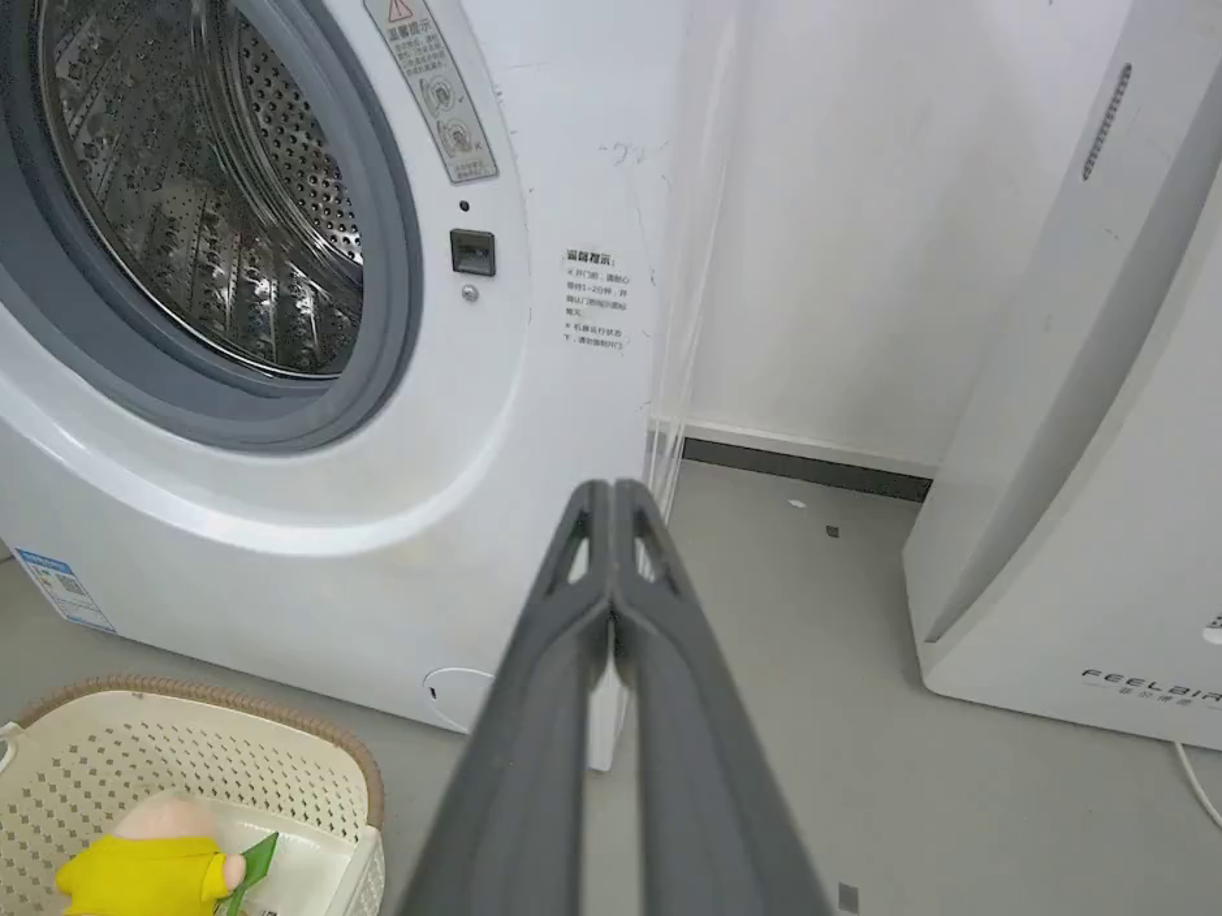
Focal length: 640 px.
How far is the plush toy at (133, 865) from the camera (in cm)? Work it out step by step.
Physical span ≈ 12.9 cm
Opposite edges: (67, 865), (245, 865)
Span in the image = 245 - 67 = 178 px
Distance = focal length × physical span / span in the image = 640 × 12.9 / 178 = 46.4 cm
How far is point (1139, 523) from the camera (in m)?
0.469
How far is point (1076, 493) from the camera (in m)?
0.473
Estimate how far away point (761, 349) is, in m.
0.851
